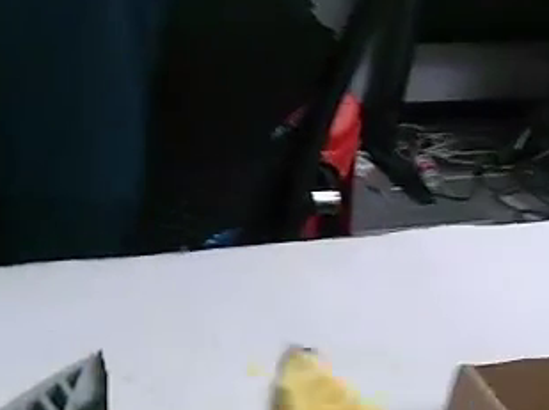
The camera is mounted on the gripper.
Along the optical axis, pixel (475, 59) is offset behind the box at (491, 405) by 2165mm.
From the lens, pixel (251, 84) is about 698mm away.
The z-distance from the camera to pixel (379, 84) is 2366mm.
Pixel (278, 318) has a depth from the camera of 478mm.
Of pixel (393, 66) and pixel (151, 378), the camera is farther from pixel (393, 66).
